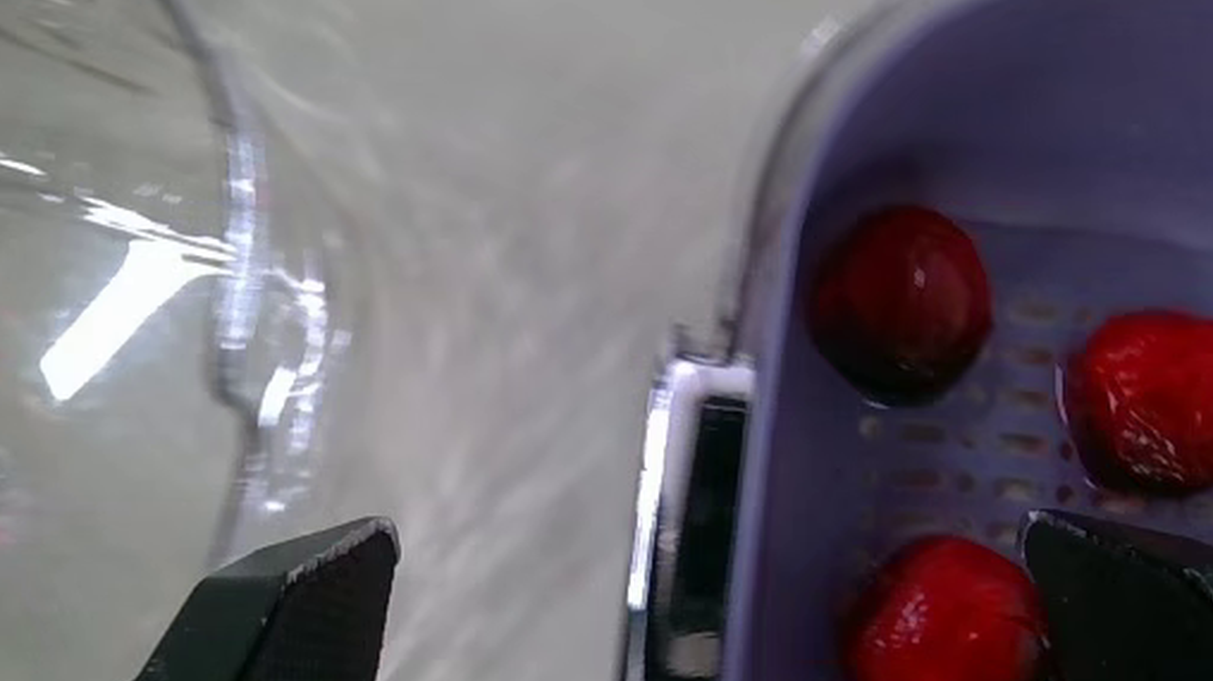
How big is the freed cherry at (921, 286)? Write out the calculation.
Physical size ~ 2.9 cm
Endpoints: (839, 369), (969, 239)
Apparent size = sqrt((969 - 839)**2 + (369 - 239)**2) = 184 px
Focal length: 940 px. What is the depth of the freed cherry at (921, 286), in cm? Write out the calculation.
Depth = focal length * physical size / apparent size = 940 * 2.9 / 184 = 14.8 cm
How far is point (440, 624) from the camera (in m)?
0.173
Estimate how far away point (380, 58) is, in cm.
17.5
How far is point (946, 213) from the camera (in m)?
0.151
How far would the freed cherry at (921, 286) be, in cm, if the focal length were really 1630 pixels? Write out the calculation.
Depth = focal length * physical size / apparent size = 1630 * 2.9 / 184 = 25.7 cm
